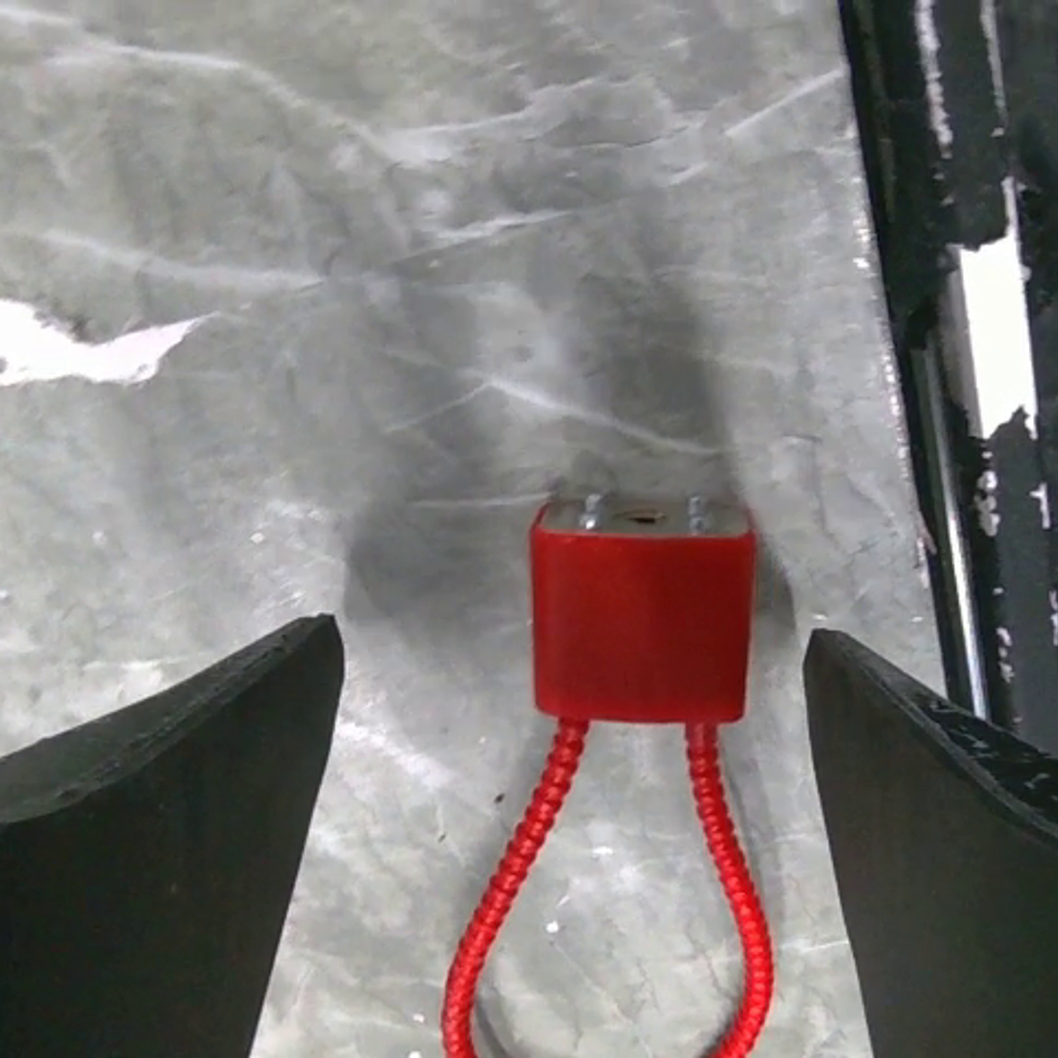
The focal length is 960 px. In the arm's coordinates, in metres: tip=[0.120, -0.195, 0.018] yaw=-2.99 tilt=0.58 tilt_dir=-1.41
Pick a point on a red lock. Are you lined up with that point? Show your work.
Red lock: pixel (644, 563)
Spot straight below the gripper: (573, 646)
Error right in the picture ≈ 0.011 m
Error up in the picture ≈ 0.017 m
Picture right, in the arm's axes = (cos(yaw), sin(yaw)) = (cos(-2.99), sin(-2.99)) = (-0.989, -0.151)
Picture up, in the arm's axes = (-sin(yaw), cos(yaw)) = (0.151, -0.989)
Move = error right × picture right + error up × picture up = 0.011 × (-0.989, -0.151) + 0.017 × (0.151, -0.989) = (-0.008, -0.018) m
Goal = tip + move = (0.120, -0.195) + (-0.008, -0.018) = (0.112, -0.213) m
Length of the move = √((-0.008)² + (-0.018)²) = 0.01970 m
Lined up (within 0.02 m)? 0.01970 < 0.02, so yes
